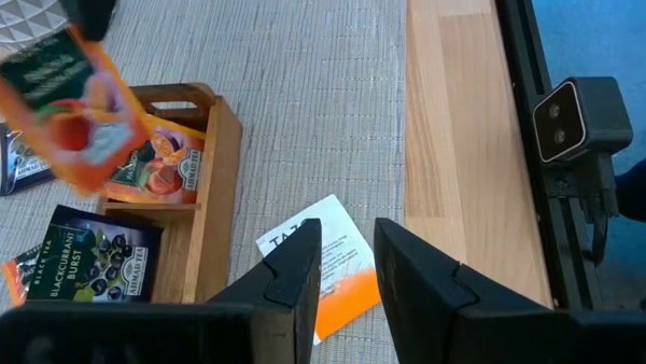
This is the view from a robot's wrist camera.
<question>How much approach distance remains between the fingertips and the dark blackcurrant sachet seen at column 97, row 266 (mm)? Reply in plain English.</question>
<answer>The fingertips would come level with the dark blackcurrant sachet seen at column 97, row 266 after a forward move of 86 millimeters.</answer>
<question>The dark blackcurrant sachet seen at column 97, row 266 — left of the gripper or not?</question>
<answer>yep</answer>
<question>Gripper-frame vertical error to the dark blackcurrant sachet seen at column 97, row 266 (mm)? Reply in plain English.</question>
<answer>To line the gripper up with the dark blackcurrant sachet seen at column 97, row 266 in its own frame, it must move 73 millimeters down.</answer>
